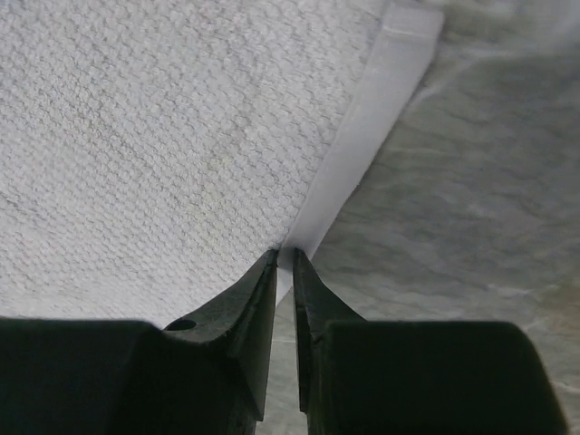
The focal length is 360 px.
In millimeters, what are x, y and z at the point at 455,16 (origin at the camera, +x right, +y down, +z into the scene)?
(40, -50, 89)

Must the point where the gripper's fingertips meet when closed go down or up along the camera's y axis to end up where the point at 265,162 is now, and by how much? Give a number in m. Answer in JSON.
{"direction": "up", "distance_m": 0.037}

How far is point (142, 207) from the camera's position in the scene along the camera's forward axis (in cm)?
14.7

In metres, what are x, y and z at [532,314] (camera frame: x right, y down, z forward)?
(0.104, 0.044, 0.155)

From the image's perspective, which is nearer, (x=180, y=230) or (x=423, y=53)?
(x=423, y=53)

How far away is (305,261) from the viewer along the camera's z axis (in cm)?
13.2

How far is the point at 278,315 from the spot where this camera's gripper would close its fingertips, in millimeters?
44

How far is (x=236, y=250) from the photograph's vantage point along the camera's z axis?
154 millimetres

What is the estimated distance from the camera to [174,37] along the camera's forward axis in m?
0.10

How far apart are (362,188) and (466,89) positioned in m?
0.04

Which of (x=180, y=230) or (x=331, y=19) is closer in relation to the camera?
(x=331, y=19)

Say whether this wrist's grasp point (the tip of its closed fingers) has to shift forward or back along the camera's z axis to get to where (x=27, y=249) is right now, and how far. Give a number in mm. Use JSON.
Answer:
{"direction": "forward", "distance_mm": 23}

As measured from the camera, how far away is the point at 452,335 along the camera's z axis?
33 millimetres

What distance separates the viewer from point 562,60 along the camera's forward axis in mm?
92

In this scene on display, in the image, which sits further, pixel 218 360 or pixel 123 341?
pixel 218 360

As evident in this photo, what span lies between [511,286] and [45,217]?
20.3cm

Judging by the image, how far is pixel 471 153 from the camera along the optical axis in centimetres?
11.2

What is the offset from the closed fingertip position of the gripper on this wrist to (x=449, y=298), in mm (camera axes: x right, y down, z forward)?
(72, 18, 6)

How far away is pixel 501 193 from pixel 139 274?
16.0cm

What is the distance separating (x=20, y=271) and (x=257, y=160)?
0.15 meters

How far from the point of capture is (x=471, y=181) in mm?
118

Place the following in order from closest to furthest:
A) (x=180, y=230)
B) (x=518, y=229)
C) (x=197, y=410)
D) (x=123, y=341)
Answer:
1. (x=123, y=341)
2. (x=197, y=410)
3. (x=518, y=229)
4. (x=180, y=230)

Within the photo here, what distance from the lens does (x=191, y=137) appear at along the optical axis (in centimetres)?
12.4

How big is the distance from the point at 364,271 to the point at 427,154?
0.06 m

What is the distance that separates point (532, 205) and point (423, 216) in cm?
3.6

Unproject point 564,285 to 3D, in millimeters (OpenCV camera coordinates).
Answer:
(108, 28, 142)

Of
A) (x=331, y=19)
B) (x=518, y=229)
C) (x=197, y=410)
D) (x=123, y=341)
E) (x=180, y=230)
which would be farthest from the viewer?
(x=180, y=230)
